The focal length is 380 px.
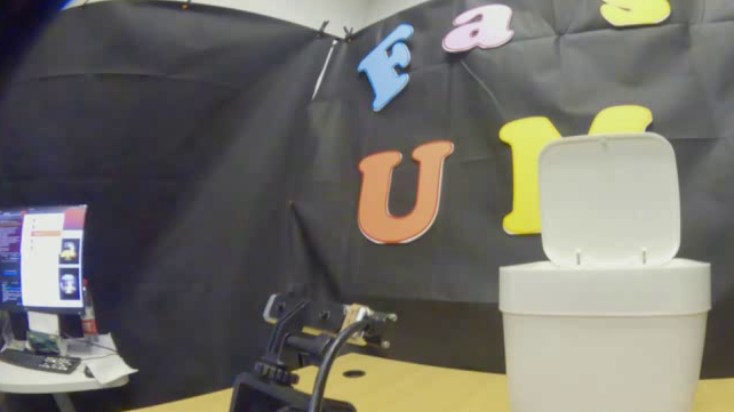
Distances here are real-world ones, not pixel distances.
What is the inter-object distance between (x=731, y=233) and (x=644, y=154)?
0.308m

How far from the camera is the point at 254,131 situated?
44.36 inches

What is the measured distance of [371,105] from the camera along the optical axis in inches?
45.07

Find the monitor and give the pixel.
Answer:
(37, 257)

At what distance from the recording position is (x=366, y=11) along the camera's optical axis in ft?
5.006

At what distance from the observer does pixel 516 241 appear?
728 millimetres

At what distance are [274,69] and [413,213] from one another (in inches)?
31.59

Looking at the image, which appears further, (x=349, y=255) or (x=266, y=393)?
(x=349, y=255)

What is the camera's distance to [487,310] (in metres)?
0.732

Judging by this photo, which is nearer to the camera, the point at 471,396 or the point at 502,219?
the point at 471,396

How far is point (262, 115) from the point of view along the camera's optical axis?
45.34 inches

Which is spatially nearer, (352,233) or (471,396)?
(471,396)

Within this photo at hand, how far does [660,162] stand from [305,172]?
3.477ft

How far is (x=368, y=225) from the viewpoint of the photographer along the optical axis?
1013mm

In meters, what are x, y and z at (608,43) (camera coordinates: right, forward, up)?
(0.518, 0.674, 0.490)

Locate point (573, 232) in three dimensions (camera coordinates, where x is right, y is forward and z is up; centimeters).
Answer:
(26.6, 42.0, -3.4)

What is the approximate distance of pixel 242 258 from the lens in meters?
1.031

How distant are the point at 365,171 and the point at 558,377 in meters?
0.889
